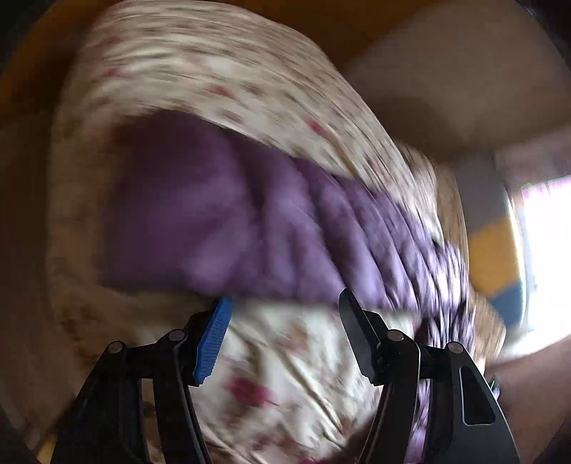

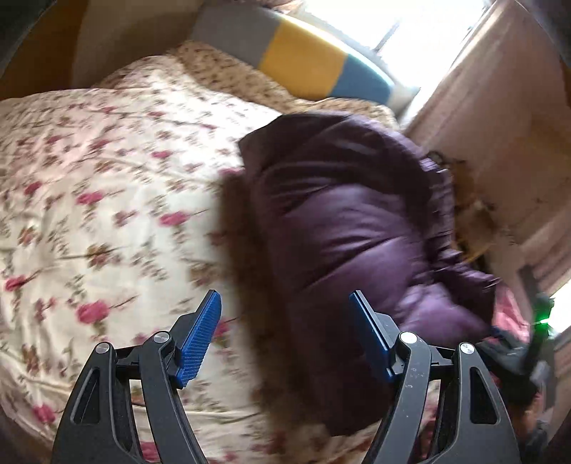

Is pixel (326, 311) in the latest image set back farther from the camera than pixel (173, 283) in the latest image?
no
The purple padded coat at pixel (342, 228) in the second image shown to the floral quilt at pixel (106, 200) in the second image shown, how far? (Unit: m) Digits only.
0.239
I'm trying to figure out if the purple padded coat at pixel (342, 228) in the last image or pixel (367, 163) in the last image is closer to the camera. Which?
purple padded coat at pixel (342, 228) in the last image
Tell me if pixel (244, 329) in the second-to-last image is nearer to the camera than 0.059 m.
no
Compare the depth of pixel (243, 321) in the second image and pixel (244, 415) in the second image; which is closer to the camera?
pixel (244, 415) in the second image
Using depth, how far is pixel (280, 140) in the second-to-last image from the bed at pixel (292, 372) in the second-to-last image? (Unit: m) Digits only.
0.197
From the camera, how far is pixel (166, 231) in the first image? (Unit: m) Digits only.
0.105
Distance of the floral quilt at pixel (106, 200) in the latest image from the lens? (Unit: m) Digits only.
0.179
